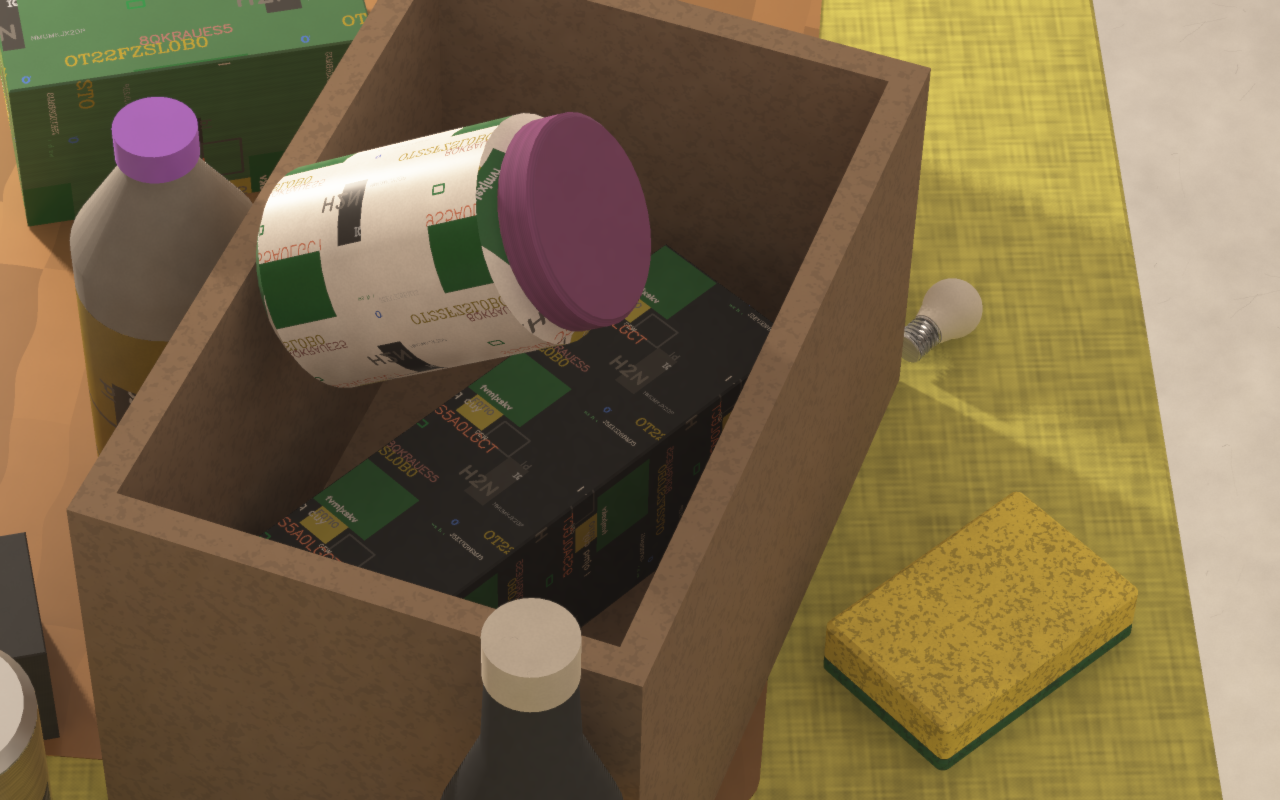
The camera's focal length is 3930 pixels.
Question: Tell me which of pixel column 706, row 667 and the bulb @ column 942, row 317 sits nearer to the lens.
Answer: That's pixel column 706, row 667.

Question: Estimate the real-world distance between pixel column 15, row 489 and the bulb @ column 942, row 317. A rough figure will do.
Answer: Somewhere around 0.4 m.

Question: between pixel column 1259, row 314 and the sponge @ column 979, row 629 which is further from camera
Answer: The more distant is pixel column 1259, row 314.

